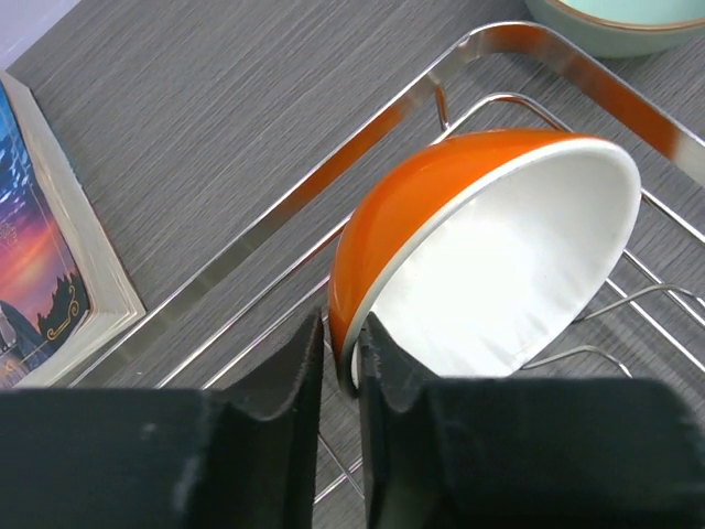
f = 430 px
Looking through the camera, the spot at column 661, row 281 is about 213 mm away.
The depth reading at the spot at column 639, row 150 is 228 mm.
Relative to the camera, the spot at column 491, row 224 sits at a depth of 166 mm.
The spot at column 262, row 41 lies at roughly 289 mm from the camera.
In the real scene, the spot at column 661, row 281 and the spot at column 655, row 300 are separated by 10 mm, point to point.
